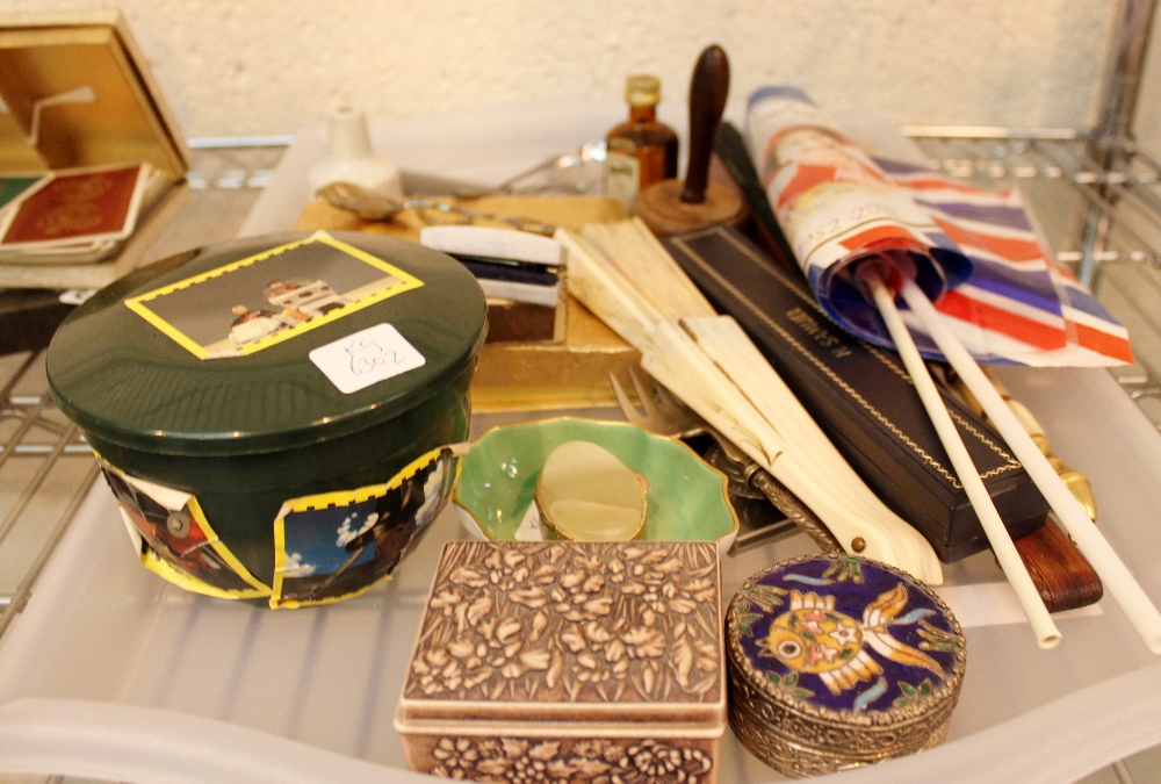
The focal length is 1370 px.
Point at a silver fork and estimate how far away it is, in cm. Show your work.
Position in the image: (725, 461)
Opposite edges: (611, 373), (836, 554)
Size in pixels = √((836 - 611)² + (554 - 373)²) = 289 px
Actual size ≈ 11.4 cm
Distance = focal length · actual size / size in pixels = 1370 · 11.4 / 289 = 54.0 cm
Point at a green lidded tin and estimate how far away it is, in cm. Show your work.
Position in the image: (275, 407)
Opposite edges: (91, 441), (474, 368)
Size in pixels = √((474 - 91)² + (441 - 368)²) = 390 px
Actual size ≈ 13.0 cm
Distance = focal length · actual size / size in pixels = 1370 · 13.0 / 390 = 45.7 cm
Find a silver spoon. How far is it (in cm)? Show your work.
Position in the image: (396, 206)
Opposite edges: (315, 194), (554, 229)
Size in pixels = √((554 - 315)² + (229 - 194)²) = 242 px
Actual size ≈ 11.8 cm
Distance = focal length · actual size / size in pixels = 1370 · 11.8 / 242 = 66.8 cm
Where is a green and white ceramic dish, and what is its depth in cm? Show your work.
Position in the image: (635, 447)
Opposite edges: (461, 468), (723, 491)
Size in pixels = √((723 - 461)² + (491 - 468)²) = 263 px
Actual size ≈ 10.4 cm
Distance = focal length · actual size / size in pixels = 1370 · 10.4 / 263 = 54.2 cm
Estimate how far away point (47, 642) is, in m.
0.470
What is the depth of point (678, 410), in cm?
56.7
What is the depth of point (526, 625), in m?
0.429
